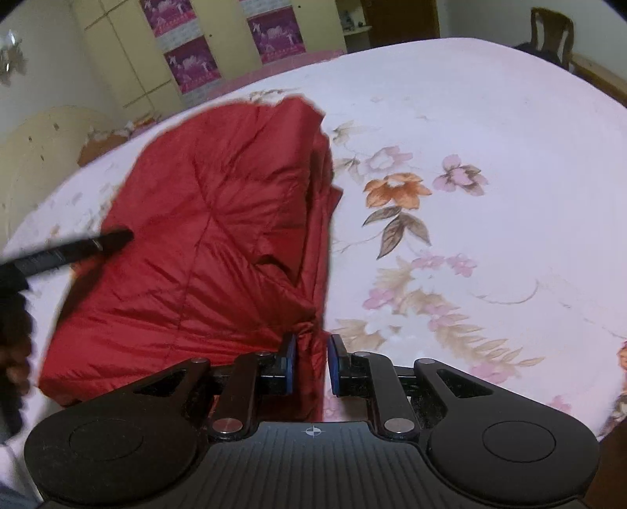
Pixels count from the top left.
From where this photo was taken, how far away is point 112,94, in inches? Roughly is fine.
about 70 in
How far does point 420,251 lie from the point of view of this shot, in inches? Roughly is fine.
about 9 in
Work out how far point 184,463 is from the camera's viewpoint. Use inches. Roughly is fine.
about 2 in
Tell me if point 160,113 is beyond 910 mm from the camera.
yep
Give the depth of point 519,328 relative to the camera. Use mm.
about 165 mm
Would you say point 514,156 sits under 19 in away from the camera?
yep
